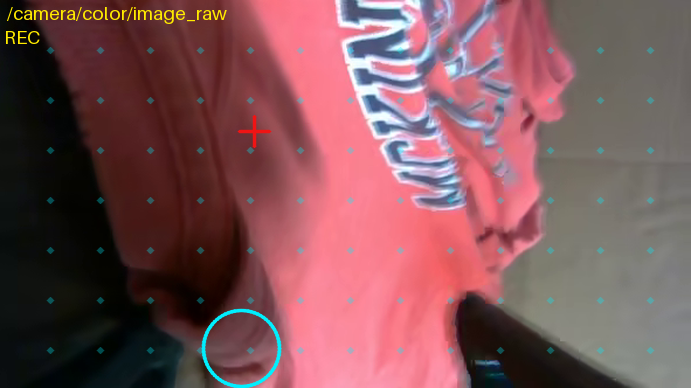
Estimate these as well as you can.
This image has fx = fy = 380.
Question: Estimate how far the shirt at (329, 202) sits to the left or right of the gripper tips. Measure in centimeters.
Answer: About 0.5 centimeters right, I think.

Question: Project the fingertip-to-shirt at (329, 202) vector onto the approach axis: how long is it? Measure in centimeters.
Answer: Roughly 5.7 centimeters ahead of the tips.

